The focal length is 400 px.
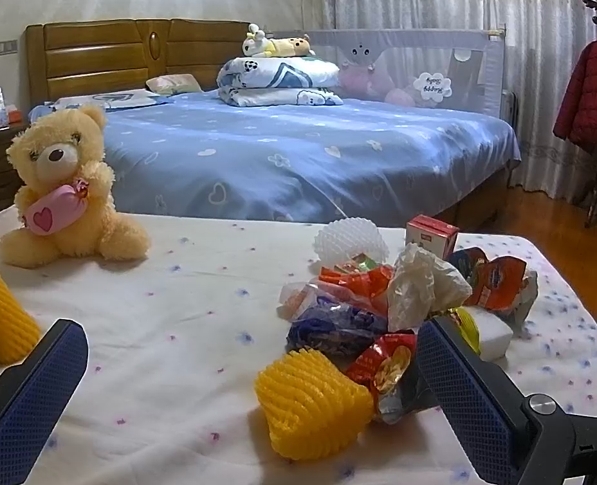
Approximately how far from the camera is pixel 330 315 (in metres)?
0.309

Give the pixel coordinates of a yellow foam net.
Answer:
[309, 404]

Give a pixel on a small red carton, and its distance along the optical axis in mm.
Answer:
[431,233], 383 mm

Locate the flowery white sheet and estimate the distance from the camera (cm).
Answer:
(184,475), 19.9 cm

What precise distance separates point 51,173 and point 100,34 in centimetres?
208.6

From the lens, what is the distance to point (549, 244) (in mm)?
1658

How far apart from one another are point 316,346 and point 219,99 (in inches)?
79.63

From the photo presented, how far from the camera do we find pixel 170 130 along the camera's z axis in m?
0.972

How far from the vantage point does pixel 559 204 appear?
87.63 inches

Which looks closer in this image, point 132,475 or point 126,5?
point 132,475

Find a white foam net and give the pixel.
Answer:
(348, 240)

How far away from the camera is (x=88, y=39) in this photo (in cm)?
183.6

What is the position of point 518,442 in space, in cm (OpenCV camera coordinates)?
(4.5, 4.0, 6.3)

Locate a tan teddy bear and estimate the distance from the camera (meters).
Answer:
(68,191), 0.379 meters

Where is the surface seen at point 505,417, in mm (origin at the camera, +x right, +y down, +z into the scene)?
(43, 36, 68)

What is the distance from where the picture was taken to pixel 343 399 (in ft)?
0.735

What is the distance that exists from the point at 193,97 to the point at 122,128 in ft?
4.002

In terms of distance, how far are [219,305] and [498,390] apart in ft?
1.033

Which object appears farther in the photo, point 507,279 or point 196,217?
point 196,217

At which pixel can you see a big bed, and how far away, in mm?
[300,152], 677 mm

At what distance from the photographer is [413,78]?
2.075m

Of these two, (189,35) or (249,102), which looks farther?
(189,35)

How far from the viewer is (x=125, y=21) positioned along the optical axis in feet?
6.444
